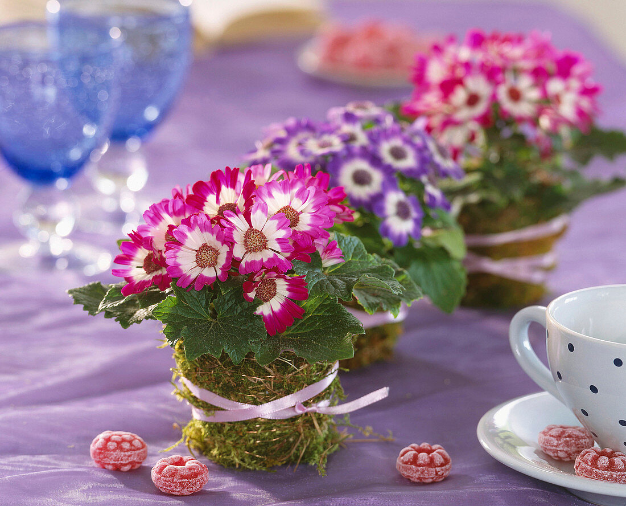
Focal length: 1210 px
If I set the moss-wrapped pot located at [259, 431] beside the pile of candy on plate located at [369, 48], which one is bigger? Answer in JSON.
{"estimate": "pile of candy on plate"}
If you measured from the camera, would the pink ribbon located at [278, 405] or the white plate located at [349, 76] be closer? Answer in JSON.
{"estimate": "pink ribbon"}
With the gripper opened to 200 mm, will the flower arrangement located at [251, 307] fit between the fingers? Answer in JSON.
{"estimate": true}
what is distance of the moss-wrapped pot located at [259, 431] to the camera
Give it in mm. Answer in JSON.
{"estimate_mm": 533}
